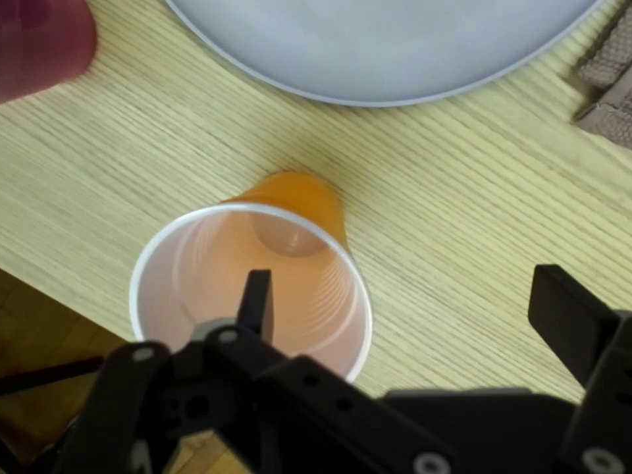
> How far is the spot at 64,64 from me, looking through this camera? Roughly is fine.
234 mm
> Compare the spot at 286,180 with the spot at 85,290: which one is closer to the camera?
The spot at 286,180
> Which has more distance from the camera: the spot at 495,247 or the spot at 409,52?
The spot at 495,247
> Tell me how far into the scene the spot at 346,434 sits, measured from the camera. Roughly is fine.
77 mm
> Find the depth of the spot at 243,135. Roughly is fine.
273 mm
